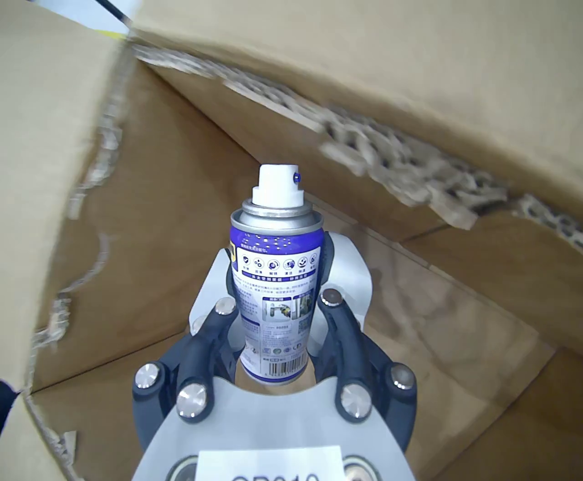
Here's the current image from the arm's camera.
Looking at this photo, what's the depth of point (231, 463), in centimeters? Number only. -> 5.3
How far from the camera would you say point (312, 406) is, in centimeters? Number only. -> 6.3
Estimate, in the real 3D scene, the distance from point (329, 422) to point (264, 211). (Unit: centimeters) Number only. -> 7.6
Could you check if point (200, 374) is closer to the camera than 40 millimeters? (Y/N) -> N
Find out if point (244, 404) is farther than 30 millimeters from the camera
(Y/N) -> Y
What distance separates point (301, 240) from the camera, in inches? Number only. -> 3.9
